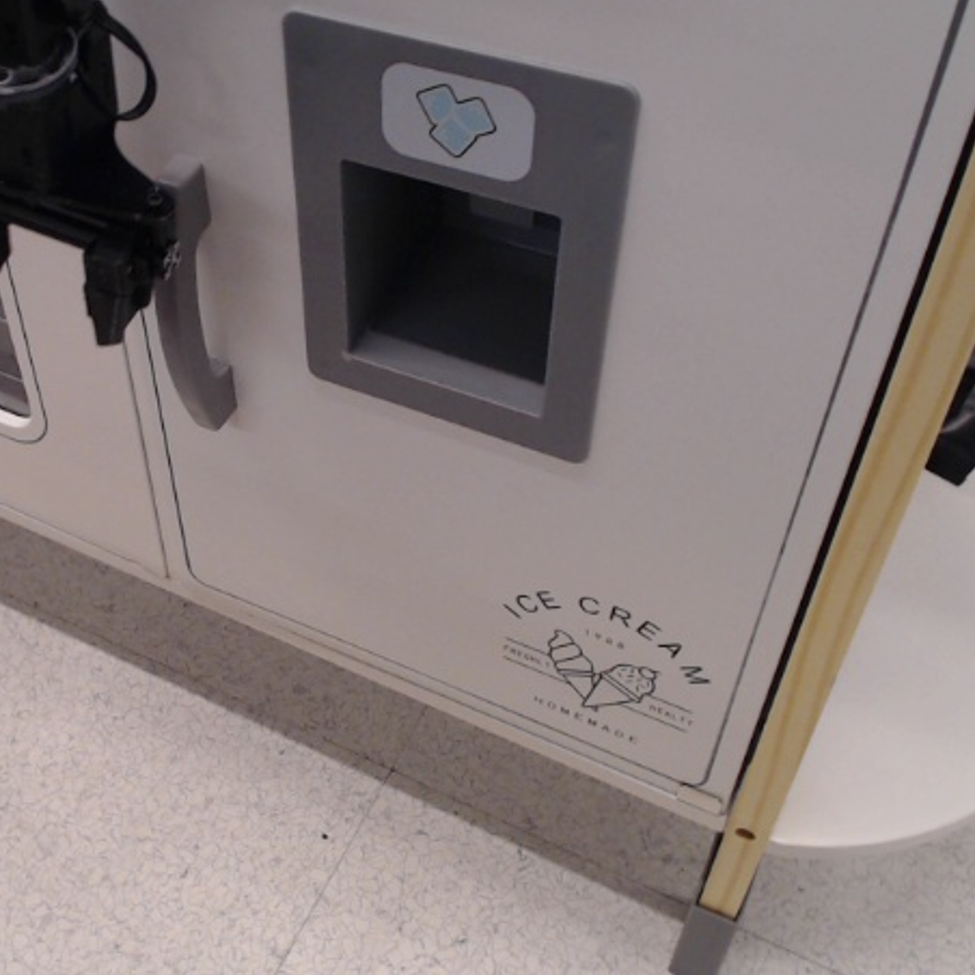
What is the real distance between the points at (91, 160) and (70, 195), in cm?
1.7
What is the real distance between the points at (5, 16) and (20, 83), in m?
0.023
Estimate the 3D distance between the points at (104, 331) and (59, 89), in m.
0.099
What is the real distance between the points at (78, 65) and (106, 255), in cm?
6.2
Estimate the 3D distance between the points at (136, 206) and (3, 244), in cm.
9.0
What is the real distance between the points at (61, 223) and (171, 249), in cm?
3.8
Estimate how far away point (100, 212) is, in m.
0.416
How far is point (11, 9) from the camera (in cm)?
35.9
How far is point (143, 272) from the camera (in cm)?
43.8
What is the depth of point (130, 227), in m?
0.427
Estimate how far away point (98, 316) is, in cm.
45.3
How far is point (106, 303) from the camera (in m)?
0.443
